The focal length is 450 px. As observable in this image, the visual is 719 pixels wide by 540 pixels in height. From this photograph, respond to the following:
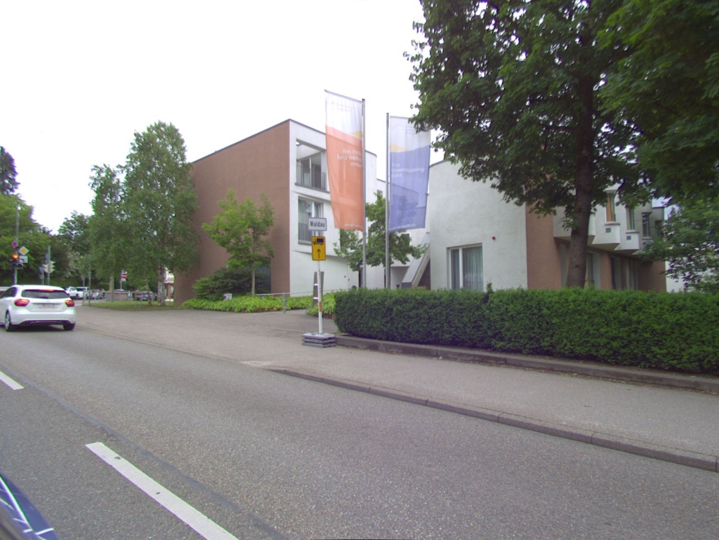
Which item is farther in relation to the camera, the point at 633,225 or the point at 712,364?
the point at 633,225

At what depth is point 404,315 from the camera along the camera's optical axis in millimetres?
10119

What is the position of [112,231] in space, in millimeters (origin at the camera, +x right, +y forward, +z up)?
(-14362, 26179, 2179)

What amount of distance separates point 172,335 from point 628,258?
1143 inches

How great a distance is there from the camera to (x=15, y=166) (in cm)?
6922

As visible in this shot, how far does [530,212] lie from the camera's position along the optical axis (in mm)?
18160

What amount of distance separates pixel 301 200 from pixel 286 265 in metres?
4.01

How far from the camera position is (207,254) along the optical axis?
99.0ft

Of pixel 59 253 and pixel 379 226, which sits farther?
pixel 59 253

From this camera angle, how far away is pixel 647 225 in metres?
29.3

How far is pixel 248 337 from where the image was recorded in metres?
13.0

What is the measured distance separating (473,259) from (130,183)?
65.5 ft

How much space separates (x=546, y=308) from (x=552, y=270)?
12602mm

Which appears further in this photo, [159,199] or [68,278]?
[68,278]

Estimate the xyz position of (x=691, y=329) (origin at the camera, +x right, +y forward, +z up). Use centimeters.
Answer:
(499, 669, -87)

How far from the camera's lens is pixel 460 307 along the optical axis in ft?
30.2

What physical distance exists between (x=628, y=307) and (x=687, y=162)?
2668 millimetres

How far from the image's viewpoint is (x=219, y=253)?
29140 mm

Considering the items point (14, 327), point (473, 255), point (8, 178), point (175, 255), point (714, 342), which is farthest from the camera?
point (8, 178)

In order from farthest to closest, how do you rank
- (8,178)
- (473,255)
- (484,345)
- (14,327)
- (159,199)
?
(8,178)
(159,199)
(473,255)
(14,327)
(484,345)

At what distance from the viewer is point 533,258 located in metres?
18.2

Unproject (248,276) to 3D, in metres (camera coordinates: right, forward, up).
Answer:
(-6.14, 24.77, -0.37)

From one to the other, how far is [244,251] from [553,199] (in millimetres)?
14556
